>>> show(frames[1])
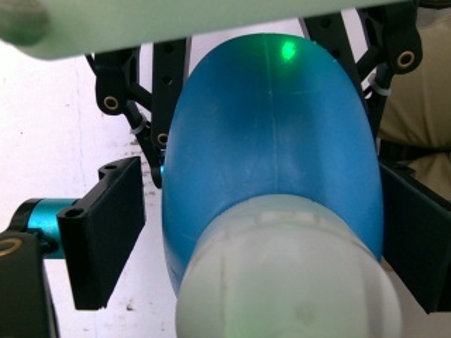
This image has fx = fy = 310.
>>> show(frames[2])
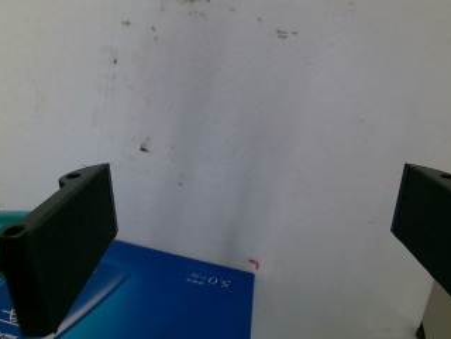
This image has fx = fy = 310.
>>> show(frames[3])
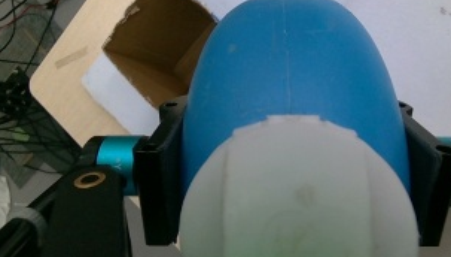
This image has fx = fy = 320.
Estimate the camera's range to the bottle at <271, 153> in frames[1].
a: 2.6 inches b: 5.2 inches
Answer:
a
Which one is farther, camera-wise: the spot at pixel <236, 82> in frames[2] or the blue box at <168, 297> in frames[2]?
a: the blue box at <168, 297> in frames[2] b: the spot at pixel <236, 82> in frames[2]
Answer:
b
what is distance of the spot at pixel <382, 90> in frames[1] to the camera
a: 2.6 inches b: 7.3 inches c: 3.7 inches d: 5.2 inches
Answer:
d
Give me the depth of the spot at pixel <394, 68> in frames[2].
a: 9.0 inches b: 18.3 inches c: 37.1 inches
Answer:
a
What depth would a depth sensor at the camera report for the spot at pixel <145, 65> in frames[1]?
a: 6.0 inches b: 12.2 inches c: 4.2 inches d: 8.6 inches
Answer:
b
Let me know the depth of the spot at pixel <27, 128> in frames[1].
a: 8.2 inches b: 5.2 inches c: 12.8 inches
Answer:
c
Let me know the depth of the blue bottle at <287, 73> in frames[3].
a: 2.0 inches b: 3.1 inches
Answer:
b
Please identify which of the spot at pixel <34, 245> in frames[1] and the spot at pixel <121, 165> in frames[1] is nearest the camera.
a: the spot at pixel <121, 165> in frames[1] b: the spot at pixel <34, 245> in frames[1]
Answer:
b
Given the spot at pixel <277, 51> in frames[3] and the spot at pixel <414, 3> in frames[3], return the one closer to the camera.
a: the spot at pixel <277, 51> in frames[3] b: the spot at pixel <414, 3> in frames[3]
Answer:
a
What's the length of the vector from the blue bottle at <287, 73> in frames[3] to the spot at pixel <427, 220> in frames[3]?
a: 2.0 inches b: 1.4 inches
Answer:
a
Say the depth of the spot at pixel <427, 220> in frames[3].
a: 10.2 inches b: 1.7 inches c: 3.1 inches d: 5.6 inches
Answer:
c
